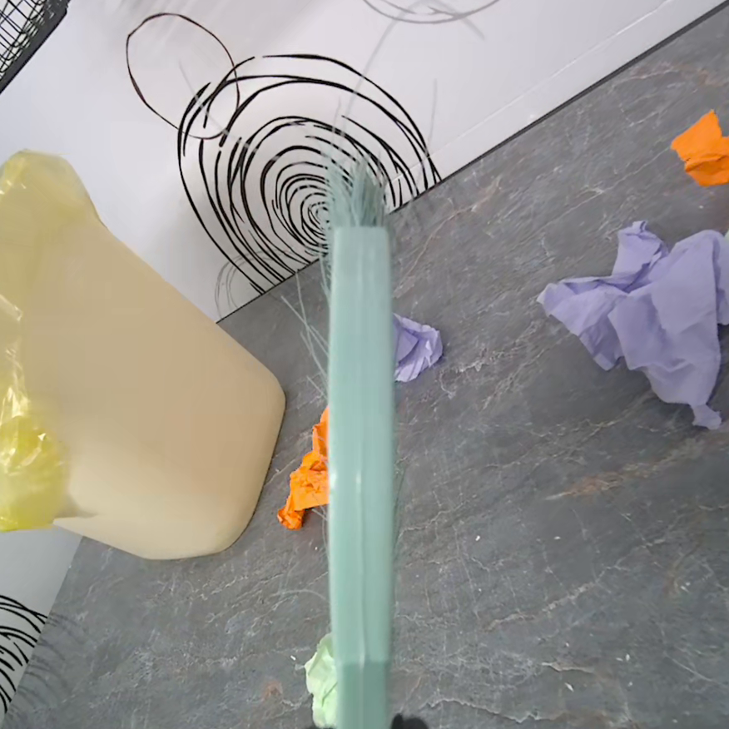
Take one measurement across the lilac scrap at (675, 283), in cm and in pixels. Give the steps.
Physical size ≈ 7.3 cm
Edges: (627, 364), (708, 230)
Apparent size = √((708 - 627)² + (364 - 230)²) = 157 px
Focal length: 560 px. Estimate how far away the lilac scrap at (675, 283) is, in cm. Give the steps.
Depth = focal length · physical size / apparent size = 560 · 7.3 / 157 = 26.0 cm
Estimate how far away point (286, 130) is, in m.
0.585
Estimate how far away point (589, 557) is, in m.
0.265
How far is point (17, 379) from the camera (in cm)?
34.8
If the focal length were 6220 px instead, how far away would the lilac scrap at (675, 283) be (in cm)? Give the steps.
Depth = focal length · physical size / apparent size = 6220 · 7.3 / 157 = 289.2 cm
